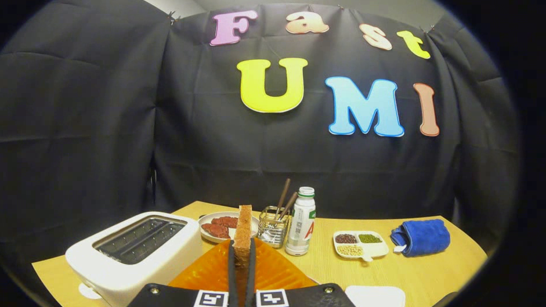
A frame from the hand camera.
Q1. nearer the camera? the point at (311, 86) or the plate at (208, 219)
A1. The plate at (208, 219) is nearer.

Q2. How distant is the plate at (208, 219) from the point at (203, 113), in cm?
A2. My estimate is 54.0 cm.

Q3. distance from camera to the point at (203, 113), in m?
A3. Estimated at 0.817 m.

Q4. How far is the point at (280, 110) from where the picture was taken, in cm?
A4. I'd say 77.7 cm.

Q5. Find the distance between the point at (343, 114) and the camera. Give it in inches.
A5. Roughly 29.0 in.

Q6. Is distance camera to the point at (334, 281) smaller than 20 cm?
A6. no

